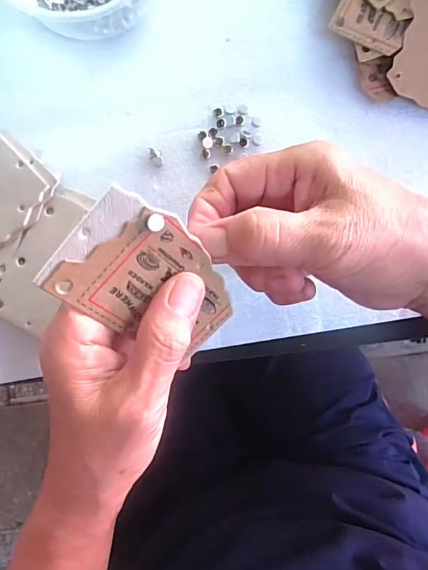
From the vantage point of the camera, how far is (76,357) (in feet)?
0.587

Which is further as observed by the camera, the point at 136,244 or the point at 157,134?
the point at 157,134

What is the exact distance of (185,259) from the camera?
0.620ft

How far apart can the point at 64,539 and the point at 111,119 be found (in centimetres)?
24.8

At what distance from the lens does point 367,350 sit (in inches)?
41.68

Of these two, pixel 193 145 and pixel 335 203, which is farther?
pixel 193 145

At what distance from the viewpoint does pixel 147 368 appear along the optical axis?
0.179 m

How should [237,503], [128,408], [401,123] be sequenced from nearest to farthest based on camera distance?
[128,408]
[401,123]
[237,503]

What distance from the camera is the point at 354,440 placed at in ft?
1.357

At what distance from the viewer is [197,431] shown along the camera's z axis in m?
0.433

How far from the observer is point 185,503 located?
0.396 m

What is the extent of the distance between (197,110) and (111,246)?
152 millimetres

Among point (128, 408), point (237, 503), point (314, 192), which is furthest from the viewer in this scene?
point (237, 503)

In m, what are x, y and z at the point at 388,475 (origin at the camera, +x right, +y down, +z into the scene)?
(0.167, 0.183, 0.404)

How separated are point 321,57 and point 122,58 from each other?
127mm

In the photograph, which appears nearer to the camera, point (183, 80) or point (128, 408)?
point (128, 408)

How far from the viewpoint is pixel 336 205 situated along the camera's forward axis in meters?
0.189

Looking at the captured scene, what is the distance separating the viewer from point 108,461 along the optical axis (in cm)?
18.4

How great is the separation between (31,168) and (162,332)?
0.160m

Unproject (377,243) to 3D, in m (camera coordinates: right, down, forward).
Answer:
(0.067, -0.016, 0.182)

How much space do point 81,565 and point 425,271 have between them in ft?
0.732

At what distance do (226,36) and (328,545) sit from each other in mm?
358

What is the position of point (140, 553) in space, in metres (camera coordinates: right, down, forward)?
(-0.065, 0.238, 0.362)
